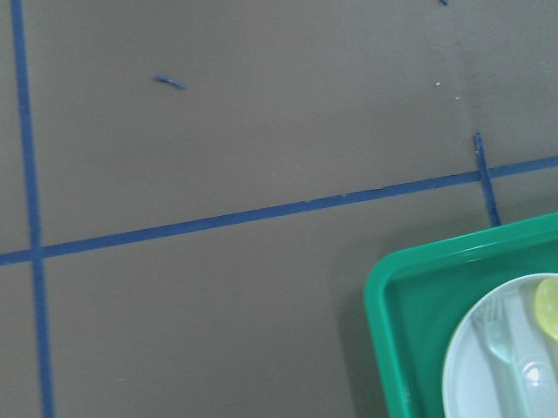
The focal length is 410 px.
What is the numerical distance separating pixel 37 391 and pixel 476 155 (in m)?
0.44

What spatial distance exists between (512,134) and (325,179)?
18.3cm

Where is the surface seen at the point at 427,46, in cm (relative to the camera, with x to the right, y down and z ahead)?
(14.2, -15.8, 38.9)

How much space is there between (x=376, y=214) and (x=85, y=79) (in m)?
0.29

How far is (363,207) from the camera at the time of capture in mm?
364

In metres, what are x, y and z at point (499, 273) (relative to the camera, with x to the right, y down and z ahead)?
(0.193, 0.055, 0.356)

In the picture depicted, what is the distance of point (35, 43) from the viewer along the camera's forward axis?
1.218 feet

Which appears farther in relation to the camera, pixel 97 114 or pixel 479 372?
pixel 97 114

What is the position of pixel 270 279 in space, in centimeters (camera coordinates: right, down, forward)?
(-0.8, 5.9, 35.5)

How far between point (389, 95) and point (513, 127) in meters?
0.12

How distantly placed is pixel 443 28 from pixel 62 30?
36.1 centimetres

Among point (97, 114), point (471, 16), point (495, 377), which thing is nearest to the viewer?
point (495, 377)

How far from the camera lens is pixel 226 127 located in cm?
37.0

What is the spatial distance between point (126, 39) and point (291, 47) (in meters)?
0.15

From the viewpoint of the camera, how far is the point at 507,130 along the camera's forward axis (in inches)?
14.99

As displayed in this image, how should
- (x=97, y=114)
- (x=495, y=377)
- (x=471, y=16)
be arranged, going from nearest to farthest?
(x=495, y=377), (x=97, y=114), (x=471, y=16)

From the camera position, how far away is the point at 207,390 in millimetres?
342

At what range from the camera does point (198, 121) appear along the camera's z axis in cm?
37.0

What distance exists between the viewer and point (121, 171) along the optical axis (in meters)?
0.36

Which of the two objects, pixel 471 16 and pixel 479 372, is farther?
pixel 471 16

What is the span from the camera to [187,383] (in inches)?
13.46

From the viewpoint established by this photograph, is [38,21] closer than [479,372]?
No

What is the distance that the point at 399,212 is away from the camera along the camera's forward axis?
0.36 m
